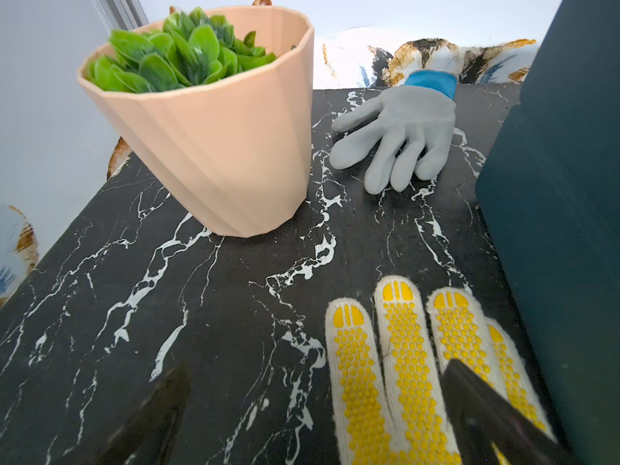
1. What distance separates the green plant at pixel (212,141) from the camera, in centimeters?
It's about 13.5 cm away.
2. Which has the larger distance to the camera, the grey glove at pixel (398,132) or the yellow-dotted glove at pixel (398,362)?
The grey glove is farther.
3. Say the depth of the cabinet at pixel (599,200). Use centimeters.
10.7 cm or so.
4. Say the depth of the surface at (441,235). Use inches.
It's 7.9 in away.
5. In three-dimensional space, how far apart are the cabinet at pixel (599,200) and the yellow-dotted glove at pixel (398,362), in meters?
About 0.117 m apart.
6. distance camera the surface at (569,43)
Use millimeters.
Approximately 122 mm.
